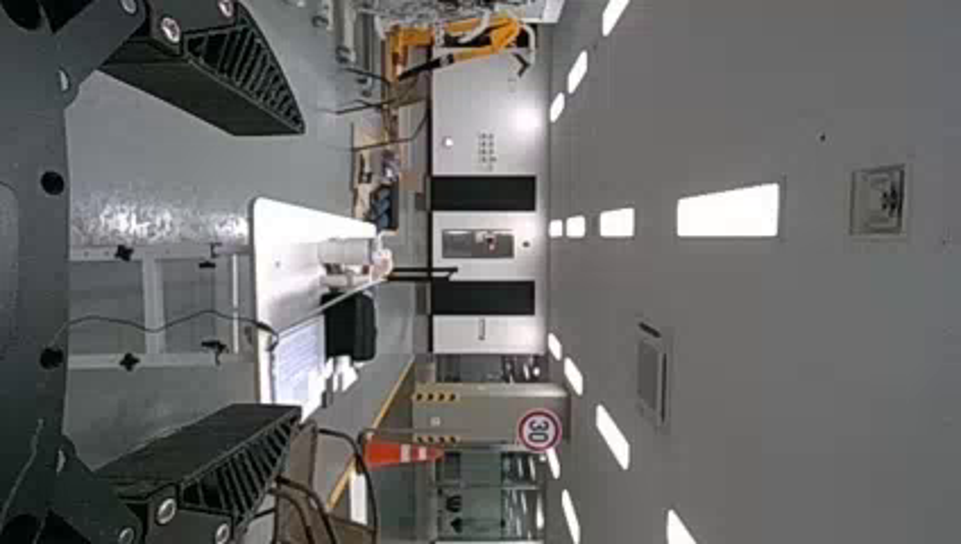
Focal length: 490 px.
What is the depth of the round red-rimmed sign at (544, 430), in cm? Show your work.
Real size ≈ 46.0 cm
Edges: (517, 430), (560, 430)
Size in the image = 560 - 517 = 43 px
Distance from the camera = focal length × real size / size in the image = 490 × 46.0 / 43 = 524.2 cm
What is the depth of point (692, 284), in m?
3.409
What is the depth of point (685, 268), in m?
3.517
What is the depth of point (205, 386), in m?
2.149
